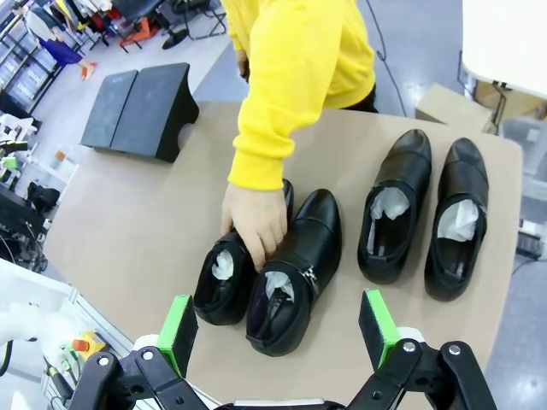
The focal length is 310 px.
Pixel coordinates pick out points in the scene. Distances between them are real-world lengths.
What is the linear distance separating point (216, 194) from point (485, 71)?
0.644 metres

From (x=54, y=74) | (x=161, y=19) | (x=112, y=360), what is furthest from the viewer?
(x=54, y=74)

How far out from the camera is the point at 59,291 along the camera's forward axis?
1705 millimetres

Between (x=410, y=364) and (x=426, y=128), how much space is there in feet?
1.746

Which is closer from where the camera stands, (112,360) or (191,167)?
(112,360)

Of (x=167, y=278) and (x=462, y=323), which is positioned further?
(x=167, y=278)

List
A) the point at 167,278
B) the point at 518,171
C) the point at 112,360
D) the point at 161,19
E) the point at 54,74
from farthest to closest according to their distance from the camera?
the point at 54,74, the point at 161,19, the point at 167,278, the point at 518,171, the point at 112,360

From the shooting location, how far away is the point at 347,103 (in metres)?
0.821

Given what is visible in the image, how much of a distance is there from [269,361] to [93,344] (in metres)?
0.566

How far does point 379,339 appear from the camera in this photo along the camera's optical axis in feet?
0.345

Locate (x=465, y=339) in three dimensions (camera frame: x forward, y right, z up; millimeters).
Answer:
(359, 274, -184)

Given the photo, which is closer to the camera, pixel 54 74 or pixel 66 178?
pixel 66 178

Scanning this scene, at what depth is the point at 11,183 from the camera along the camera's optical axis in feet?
10.529

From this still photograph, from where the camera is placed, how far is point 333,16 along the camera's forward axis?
0.392m

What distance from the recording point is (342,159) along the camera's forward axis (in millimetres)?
557

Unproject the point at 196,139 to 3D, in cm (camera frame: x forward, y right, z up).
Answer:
(73.1, -19.0, 17.5)

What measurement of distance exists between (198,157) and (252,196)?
1.046 feet

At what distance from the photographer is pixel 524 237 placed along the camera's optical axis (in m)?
1.086

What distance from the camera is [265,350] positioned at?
39.5cm

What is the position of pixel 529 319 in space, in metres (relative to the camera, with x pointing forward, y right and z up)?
(0.933, 1.084, -0.462)

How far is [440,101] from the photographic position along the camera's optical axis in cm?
129.0

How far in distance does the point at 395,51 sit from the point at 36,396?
9.573 feet

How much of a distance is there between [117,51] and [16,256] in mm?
3096
